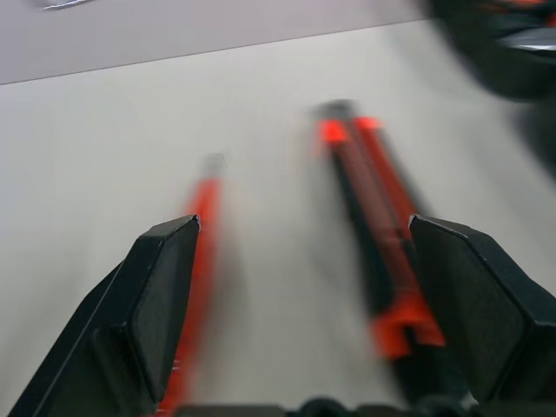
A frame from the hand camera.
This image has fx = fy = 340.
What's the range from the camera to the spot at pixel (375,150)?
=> roughly 6.6 in
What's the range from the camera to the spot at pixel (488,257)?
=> roughly 2.8 in
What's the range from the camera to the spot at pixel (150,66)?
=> roughly 8.4 in
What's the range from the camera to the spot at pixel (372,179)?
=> roughly 6.1 in
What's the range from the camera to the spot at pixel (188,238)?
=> roughly 3.6 in
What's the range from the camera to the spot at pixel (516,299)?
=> roughly 2.4 in
